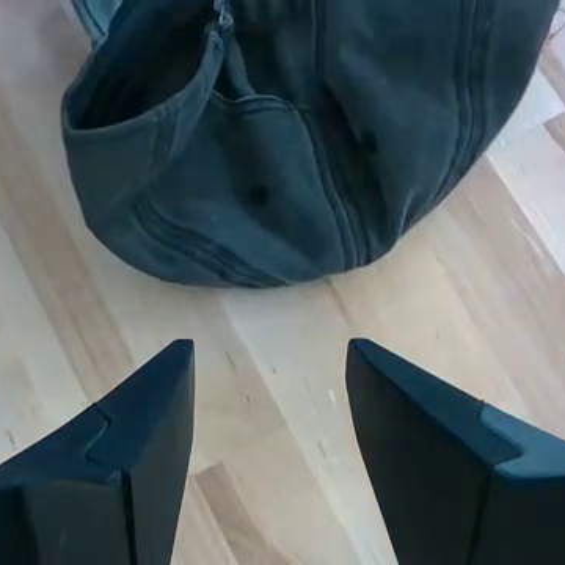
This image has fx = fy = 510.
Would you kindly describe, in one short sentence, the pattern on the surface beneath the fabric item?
It has pale wood grain with diagonal planks in light and slightly darker tones.
How big is the gap between the gripper tips and the point @ column 314, row 142?
5.0 inches.
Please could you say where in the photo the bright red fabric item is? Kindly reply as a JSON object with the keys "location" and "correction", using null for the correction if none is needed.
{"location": "top of the photo", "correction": "The fabric item is dark blue-grey, not bright red."}
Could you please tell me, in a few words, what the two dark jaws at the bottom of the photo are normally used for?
Gripping and holding objects
